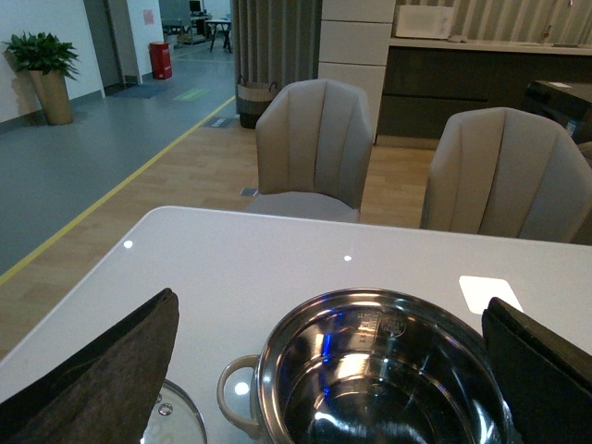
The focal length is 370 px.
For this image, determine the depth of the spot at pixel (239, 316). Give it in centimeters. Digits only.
58.5
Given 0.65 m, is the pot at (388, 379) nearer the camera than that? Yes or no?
Yes
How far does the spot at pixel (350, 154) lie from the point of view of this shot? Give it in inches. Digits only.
57.6
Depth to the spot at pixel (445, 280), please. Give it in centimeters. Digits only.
67.7
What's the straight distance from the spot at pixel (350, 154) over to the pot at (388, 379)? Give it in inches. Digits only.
44.8
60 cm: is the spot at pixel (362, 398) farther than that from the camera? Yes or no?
No
